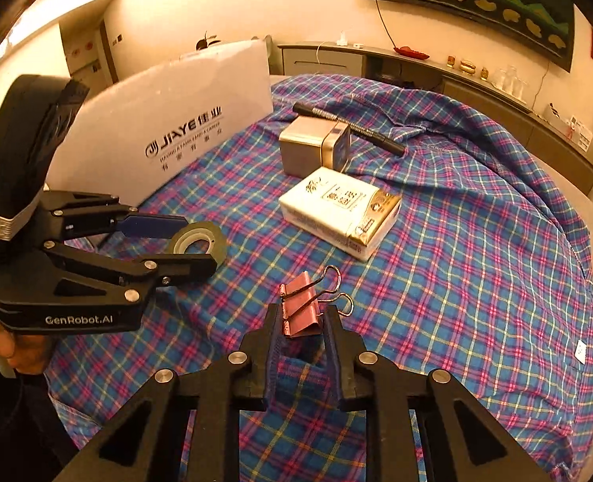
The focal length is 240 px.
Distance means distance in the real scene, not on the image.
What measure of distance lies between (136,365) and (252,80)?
331 millimetres

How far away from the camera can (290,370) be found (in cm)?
11.1

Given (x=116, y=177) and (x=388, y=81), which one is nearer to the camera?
(x=116, y=177)

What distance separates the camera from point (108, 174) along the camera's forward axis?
0.17 meters

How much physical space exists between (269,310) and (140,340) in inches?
4.06

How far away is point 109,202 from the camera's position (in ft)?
0.48

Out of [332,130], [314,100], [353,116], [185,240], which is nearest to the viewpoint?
[185,240]

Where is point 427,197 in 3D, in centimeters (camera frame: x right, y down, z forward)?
(12.2, -4.1, 20.3)

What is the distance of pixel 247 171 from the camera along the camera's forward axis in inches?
9.49

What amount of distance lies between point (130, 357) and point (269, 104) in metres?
0.35

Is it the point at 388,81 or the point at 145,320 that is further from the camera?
the point at 388,81

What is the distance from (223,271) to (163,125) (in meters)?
0.16

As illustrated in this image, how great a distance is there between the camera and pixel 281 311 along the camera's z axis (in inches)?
4.57

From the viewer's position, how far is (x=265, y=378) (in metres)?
0.07

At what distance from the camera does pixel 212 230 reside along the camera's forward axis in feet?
0.57

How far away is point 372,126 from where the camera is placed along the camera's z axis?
0.30 m

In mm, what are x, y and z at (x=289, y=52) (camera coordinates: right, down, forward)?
(-58, -1314, 1321)

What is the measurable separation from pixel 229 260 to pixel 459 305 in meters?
0.17

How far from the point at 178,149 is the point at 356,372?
26.1cm

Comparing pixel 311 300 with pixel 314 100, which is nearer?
pixel 311 300

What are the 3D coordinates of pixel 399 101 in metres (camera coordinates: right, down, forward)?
(0.138, -0.191, 0.272)

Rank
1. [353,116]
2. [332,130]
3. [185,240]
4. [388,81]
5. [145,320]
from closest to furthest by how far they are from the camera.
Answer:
[145,320] → [185,240] → [332,130] → [353,116] → [388,81]

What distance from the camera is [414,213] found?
0.19 m
